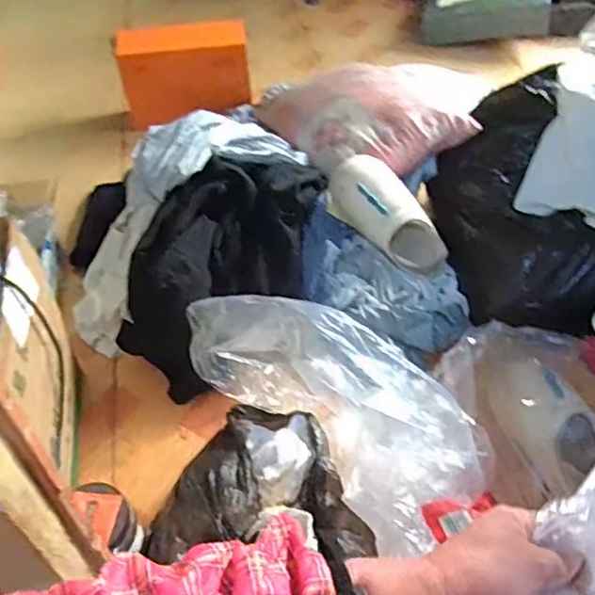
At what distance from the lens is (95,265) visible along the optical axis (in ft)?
3.85

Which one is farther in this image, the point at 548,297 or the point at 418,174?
the point at 418,174

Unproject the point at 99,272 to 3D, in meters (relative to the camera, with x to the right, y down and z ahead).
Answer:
(-0.384, -0.048, 1.144)

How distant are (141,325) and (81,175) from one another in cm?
66.9

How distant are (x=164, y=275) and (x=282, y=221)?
0.23 m

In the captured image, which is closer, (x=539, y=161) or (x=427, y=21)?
(x=539, y=161)

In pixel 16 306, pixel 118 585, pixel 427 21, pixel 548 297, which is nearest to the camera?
pixel 118 585

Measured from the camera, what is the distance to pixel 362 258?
43.66 inches

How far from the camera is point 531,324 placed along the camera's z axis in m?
0.99

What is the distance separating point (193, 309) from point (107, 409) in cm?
27.3

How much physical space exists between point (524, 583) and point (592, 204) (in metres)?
0.82

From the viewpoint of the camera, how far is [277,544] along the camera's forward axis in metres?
0.35

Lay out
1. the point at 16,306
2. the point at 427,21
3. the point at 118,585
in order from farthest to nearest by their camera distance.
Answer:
the point at 427,21 → the point at 16,306 → the point at 118,585

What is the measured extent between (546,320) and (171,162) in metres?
0.73

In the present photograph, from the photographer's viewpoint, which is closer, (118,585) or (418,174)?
(118,585)

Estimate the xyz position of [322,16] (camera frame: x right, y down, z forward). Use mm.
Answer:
(91, -1022, 2145)

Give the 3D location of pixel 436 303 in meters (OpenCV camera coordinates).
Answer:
(0.261, 0.012, 1.109)

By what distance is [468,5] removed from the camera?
6.374ft

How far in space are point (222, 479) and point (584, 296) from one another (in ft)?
2.15

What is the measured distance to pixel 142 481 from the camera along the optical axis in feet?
3.03

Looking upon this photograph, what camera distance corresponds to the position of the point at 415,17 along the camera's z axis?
2032 mm

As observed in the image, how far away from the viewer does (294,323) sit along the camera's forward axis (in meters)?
0.82

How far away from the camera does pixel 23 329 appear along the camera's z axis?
2.387 feet
